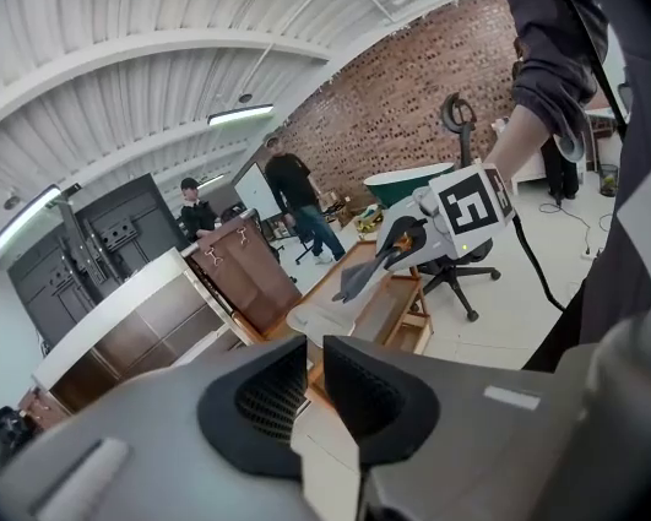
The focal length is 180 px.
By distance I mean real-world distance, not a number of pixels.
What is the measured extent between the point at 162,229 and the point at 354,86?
3.201 m

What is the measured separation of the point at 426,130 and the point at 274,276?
2.912 metres

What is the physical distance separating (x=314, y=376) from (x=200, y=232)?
1.963 metres

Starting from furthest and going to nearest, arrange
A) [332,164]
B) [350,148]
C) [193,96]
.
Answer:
[332,164] > [350,148] > [193,96]

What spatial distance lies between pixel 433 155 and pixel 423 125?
45.5 centimetres

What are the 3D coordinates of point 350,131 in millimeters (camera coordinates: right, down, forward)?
(444, -2200, 2753)

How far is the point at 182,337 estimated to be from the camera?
0.785 m

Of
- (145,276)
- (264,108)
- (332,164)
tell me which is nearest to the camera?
(145,276)

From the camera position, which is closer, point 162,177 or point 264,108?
point 264,108

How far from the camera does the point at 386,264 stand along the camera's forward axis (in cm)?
29.1

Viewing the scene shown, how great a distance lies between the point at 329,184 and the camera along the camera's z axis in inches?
144.49

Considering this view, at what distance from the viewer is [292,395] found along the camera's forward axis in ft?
0.306

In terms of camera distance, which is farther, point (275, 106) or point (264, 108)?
point (275, 106)

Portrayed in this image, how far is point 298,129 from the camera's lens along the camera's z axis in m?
3.196

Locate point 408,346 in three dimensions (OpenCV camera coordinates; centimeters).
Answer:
(47.5, 49.2, 97.0)

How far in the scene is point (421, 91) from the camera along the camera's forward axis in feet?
5.939

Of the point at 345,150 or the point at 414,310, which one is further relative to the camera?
the point at 345,150

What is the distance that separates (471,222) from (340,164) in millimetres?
3578

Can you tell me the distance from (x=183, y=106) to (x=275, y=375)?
3.314 metres

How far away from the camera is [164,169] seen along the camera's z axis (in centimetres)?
296.6

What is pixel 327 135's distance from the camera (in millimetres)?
2992

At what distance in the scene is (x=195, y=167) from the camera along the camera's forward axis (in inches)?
138.97

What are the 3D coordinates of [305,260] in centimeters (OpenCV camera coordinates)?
(-31.5, 0.1, 295.9)
